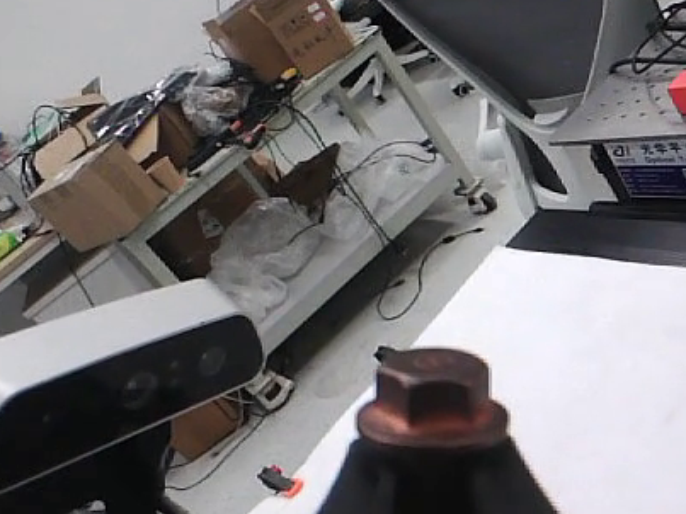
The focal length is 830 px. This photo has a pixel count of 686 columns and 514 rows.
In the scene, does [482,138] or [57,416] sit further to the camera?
[482,138]

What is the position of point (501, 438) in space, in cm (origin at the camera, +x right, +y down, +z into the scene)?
(1.9, 2.2, 10.1)

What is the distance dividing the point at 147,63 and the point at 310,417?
6.733 feet

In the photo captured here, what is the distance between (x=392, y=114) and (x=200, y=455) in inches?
58.96

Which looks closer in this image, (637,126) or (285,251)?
(637,126)

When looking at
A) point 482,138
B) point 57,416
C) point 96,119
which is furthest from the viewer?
point 96,119

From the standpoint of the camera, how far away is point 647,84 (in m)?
0.79

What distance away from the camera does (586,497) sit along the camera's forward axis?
51.9cm

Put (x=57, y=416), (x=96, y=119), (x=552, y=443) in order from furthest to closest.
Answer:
(x=96, y=119), (x=552, y=443), (x=57, y=416)

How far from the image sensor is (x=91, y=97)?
8.485 ft

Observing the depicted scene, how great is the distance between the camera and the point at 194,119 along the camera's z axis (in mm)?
2190

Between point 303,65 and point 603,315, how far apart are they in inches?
63.59

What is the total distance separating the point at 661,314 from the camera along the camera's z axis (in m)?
0.61

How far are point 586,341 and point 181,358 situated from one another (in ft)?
1.63

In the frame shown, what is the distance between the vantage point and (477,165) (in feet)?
8.21

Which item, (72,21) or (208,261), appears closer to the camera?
(208,261)

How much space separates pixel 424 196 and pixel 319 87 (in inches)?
16.74

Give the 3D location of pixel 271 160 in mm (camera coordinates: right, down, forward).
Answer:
(-228, -310, 2747)

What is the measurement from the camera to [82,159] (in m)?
2.12

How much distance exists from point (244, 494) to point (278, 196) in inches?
37.71

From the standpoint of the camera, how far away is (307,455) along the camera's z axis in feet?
6.29

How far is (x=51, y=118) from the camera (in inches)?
102.35

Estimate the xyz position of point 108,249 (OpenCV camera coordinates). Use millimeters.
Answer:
(-599, -19, 2240)
